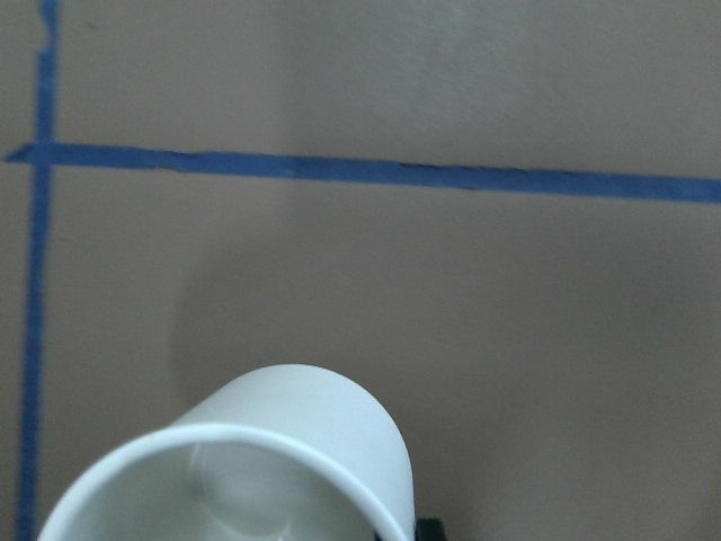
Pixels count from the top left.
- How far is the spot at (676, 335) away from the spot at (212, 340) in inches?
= 7.7
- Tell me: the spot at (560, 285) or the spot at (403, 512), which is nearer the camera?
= spot at (403, 512)
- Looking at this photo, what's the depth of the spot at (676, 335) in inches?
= 8.4
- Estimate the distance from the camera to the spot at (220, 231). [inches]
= 9.0
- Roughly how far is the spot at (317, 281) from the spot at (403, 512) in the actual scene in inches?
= 4.3
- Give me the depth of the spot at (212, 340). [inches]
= 9.0
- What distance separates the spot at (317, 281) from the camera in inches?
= 8.8
